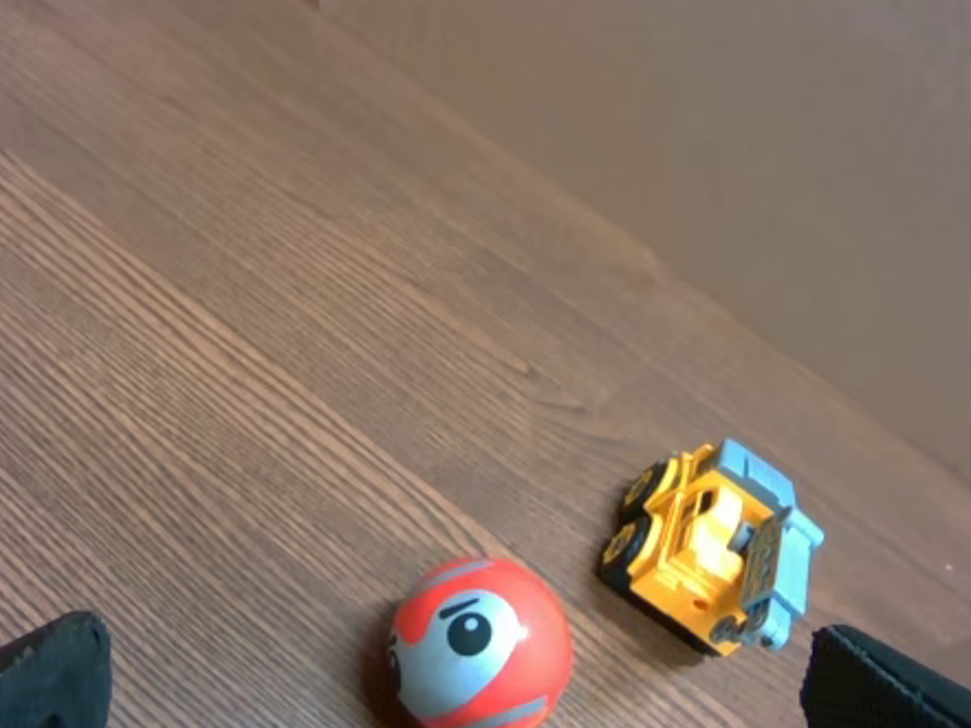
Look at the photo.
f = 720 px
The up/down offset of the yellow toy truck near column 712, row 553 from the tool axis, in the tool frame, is 4.1 inches down.
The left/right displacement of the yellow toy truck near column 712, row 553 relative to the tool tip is 3.8 inches to the right.
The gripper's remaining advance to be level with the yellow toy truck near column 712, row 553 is 6.0 inches.
